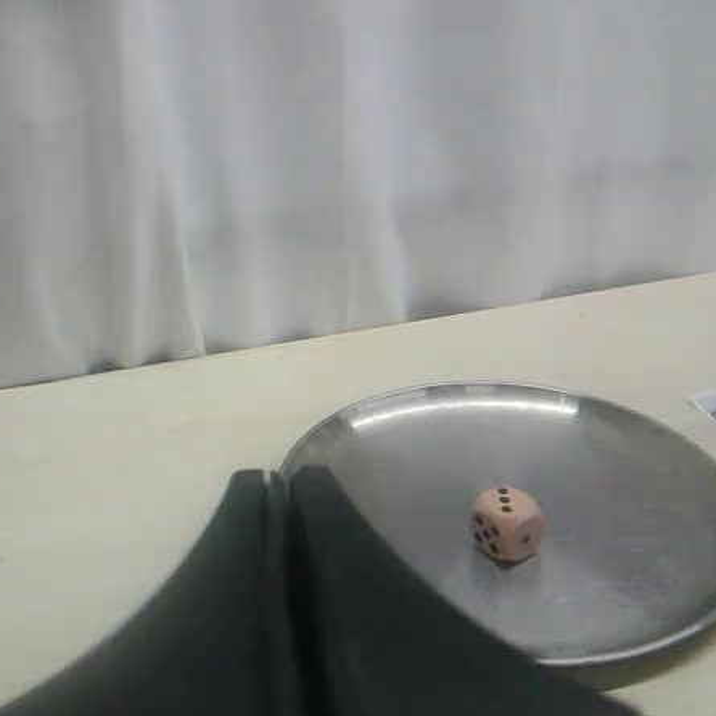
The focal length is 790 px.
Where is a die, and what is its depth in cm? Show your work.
Position in the image: (509, 522)
Edges: (507, 488), (507, 565)
Size in the image = 565 - 488 = 77 px
Physical size ≈ 3.9 cm
Distance from the camera = focal length * physical size / size in the image = 790 * 3.9 / 77 = 40.0 cm
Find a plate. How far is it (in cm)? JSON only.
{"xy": [637, 481], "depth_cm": 46.2}
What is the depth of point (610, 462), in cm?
48.3
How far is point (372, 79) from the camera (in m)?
0.628
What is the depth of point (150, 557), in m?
0.450
